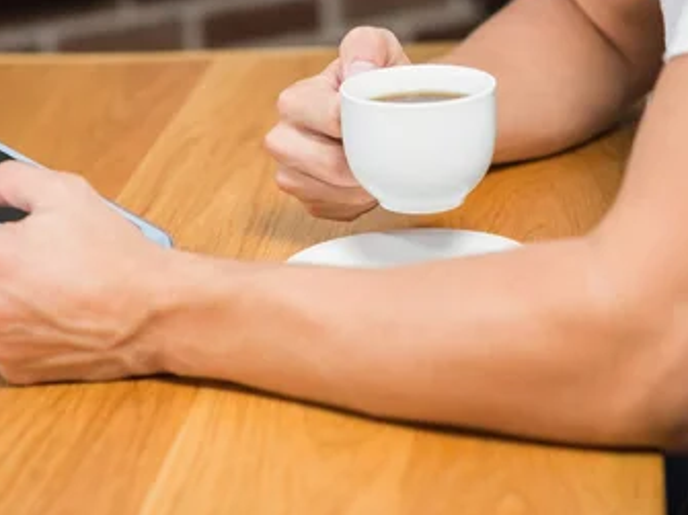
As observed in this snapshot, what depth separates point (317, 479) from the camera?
27.3 inches

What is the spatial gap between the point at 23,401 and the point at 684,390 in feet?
1.07

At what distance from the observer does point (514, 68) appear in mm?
1091

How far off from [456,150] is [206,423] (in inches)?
8.0

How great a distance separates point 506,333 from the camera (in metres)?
0.71

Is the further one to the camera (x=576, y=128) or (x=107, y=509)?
(x=576, y=128)

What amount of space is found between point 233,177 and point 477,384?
38 centimetres

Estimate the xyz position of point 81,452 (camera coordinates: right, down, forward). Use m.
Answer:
(-0.13, 0.09, 0.72)

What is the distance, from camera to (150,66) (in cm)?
129

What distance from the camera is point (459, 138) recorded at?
2.68 ft

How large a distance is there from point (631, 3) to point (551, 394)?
480 mm

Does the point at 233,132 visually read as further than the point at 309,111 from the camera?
Yes

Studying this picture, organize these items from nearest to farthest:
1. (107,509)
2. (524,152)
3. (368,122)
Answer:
(107,509) → (368,122) → (524,152)

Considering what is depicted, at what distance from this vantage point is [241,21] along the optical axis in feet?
6.88

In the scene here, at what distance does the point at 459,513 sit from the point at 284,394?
13 cm

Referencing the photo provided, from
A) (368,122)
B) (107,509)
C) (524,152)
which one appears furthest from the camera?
(524,152)

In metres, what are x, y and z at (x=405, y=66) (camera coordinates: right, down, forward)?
(0.04, -0.11, 0.88)

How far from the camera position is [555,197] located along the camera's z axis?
39.3 inches

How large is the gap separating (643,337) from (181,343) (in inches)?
9.0

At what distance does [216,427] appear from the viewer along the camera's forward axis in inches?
29.2

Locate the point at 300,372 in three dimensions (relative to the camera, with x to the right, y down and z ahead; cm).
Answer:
(-2, 6, 74)

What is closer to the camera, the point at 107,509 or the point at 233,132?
the point at 107,509

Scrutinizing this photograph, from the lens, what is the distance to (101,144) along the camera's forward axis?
1121 millimetres
